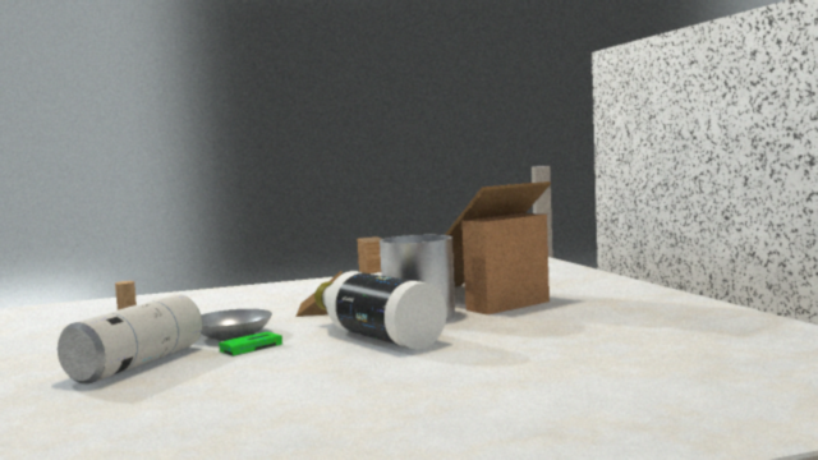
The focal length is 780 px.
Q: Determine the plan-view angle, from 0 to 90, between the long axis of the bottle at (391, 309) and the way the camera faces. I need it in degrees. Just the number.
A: 37
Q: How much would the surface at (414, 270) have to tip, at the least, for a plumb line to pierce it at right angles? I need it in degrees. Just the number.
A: 90
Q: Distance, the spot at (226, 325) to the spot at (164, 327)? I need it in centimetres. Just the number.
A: 7.4
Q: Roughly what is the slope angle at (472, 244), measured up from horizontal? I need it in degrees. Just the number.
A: 90
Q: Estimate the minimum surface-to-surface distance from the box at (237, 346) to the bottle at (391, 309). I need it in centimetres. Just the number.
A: 5.4
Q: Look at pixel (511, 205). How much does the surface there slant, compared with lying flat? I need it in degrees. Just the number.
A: 39
